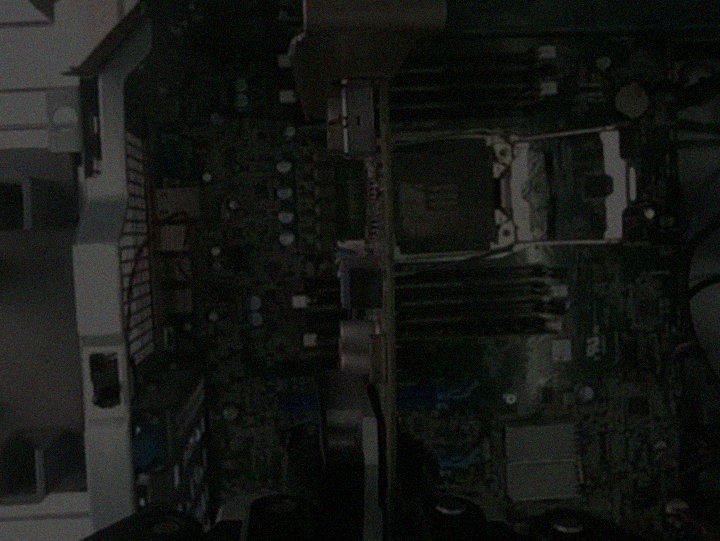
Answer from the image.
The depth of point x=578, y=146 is 397 millimetres.
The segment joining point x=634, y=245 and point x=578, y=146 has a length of 68 millimetres.
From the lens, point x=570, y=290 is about 402 millimetres away.
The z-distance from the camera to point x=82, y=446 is 401 millimetres.
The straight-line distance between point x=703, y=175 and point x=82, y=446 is 415 millimetres.
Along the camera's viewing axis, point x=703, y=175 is 415 millimetres out.
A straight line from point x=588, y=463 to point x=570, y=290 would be 105 millimetres long.
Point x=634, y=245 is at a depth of 405 millimetres.
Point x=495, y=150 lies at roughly 388 millimetres from the camera.
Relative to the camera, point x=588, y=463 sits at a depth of 408 millimetres.
